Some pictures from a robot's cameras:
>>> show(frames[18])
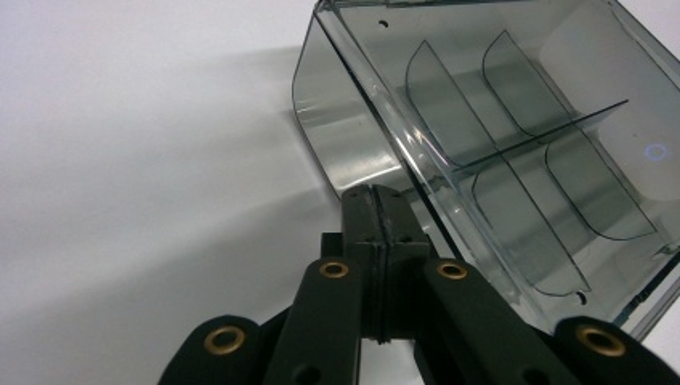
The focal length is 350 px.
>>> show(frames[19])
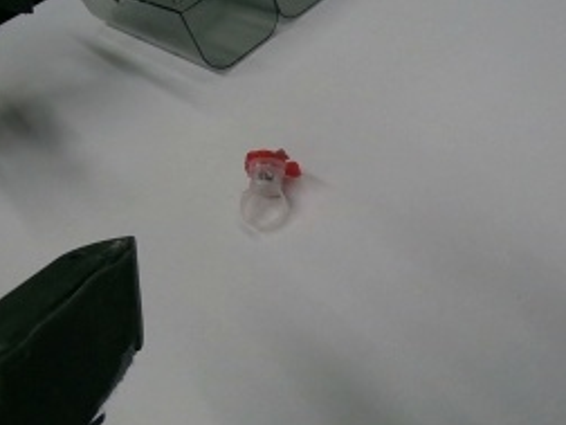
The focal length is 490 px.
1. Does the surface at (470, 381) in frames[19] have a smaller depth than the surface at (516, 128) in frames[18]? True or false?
true
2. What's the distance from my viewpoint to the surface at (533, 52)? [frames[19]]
22.5 centimetres
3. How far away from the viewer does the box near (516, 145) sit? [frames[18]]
18.9 centimetres
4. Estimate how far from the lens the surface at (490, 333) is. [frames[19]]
14.8 centimetres
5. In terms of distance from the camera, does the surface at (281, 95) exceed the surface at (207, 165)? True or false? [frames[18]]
true
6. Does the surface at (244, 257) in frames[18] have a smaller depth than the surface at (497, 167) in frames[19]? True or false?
true
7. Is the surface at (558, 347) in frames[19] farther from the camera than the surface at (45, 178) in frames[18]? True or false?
true
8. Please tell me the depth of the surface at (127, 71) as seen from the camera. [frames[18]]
13.1 centimetres
